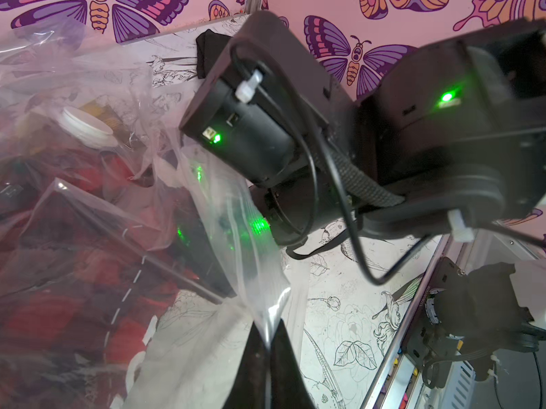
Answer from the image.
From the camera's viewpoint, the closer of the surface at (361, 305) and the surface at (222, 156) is the surface at (222, 156).
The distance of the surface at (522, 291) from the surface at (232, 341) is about 343 millimetres.
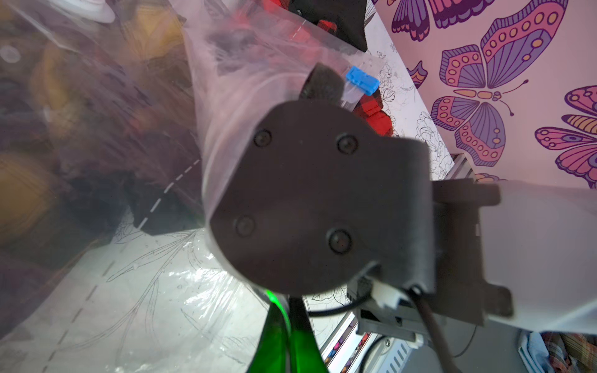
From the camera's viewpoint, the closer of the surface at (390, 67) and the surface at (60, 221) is the surface at (60, 221).
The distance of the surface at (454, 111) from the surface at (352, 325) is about 481 millimetres.
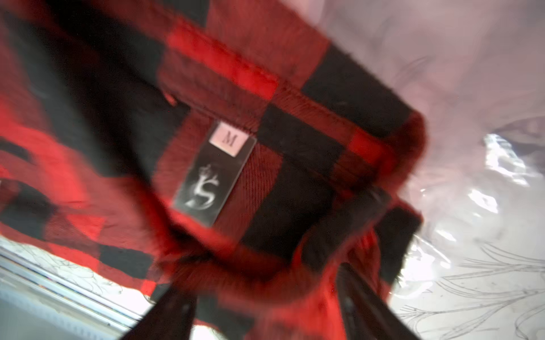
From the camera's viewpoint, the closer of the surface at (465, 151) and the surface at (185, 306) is the surface at (185, 306).
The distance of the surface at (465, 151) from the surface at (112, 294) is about 386 millimetres.
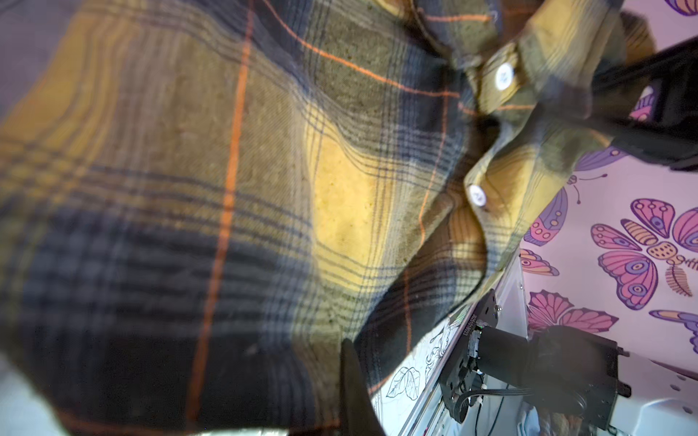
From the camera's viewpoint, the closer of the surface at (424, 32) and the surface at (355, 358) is the surface at (355, 358).
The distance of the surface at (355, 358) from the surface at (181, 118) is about 84 millimetres.
